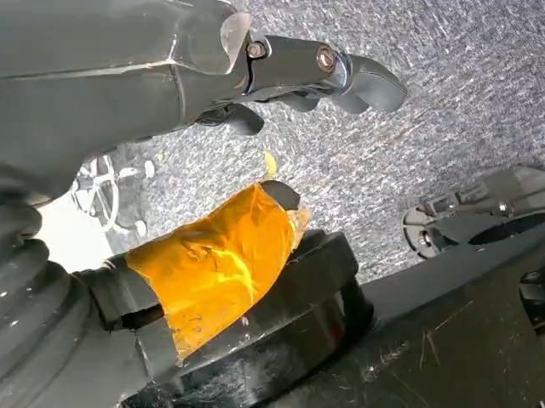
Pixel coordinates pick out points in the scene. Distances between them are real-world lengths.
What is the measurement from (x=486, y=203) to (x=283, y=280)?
1.120 feet

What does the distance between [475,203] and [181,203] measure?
0.525 meters

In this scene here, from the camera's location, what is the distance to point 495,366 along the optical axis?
97 mm

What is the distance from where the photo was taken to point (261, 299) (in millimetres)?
85

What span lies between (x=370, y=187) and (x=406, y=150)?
65 mm

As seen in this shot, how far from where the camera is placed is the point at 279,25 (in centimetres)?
49.9

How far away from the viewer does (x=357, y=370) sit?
86 mm

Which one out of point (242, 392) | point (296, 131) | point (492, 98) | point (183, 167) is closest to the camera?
point (242, 392)

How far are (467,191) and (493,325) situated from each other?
0.991 feet

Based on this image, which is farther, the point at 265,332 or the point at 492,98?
the point at 492,98

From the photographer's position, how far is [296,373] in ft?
0.283

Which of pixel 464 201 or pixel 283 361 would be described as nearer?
pixel 283 361

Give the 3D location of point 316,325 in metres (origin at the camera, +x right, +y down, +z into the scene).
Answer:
(0.011, 0.030, 0.090)

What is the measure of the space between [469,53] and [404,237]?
0.696ft

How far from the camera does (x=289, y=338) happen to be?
0.087 m

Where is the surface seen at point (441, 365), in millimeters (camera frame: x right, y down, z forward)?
(44, 43, 92)

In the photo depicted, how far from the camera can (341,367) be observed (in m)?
0.086

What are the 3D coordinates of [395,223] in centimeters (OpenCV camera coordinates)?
(15.1, 2.3, 43.4)

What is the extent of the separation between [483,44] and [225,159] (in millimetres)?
404

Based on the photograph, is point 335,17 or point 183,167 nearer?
point 335,17

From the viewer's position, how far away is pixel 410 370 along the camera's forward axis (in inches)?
3.48

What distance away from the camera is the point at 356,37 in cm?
42.8

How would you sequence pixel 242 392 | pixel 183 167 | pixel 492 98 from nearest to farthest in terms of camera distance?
pixel 242 392 < pixel 492 98 < pixel 183 167
